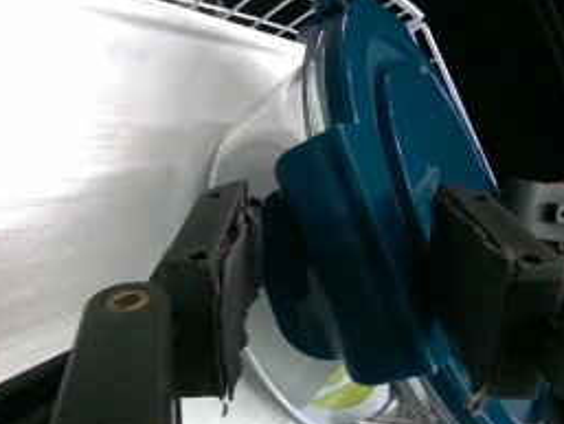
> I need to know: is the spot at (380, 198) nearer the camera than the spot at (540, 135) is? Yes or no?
Yes
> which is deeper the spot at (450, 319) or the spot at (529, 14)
spot at (529, 14)
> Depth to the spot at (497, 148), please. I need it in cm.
108
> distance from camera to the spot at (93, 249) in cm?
33
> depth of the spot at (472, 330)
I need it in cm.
8
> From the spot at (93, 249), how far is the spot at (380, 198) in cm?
28
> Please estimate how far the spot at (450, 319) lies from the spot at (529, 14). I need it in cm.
114
